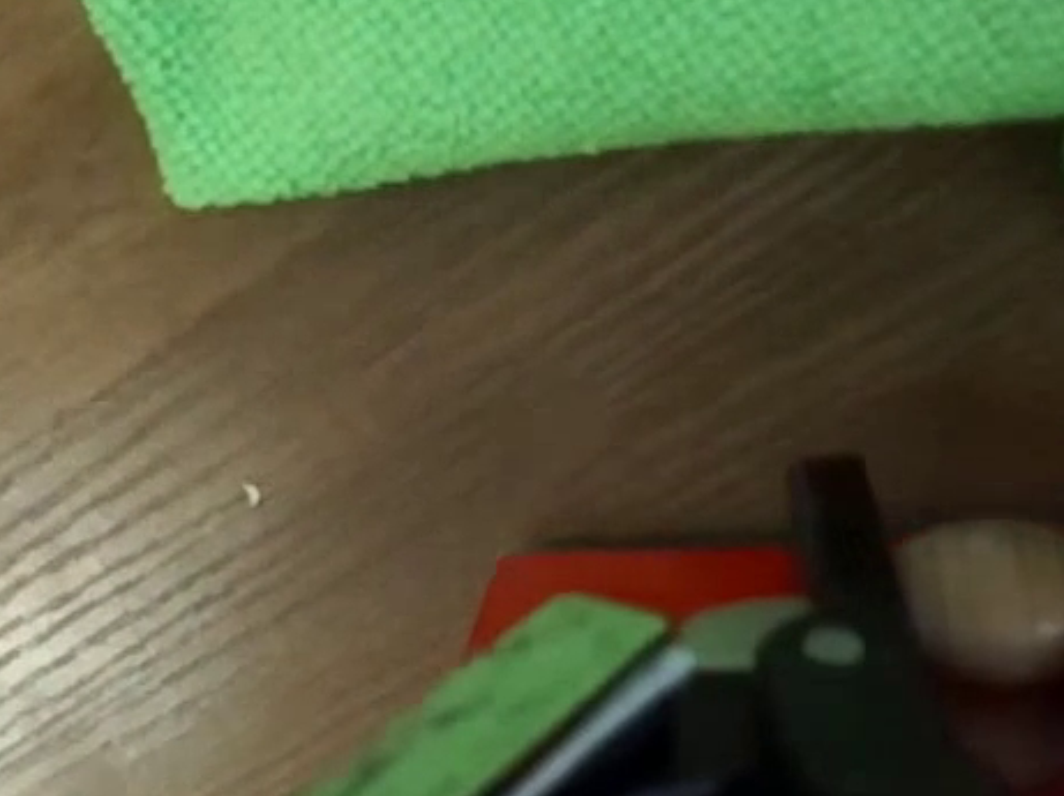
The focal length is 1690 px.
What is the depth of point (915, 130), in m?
0.194
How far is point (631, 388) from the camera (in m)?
0.209
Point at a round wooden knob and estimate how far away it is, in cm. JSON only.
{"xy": [1009, 594], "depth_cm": 16.2}
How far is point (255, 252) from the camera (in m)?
0.206
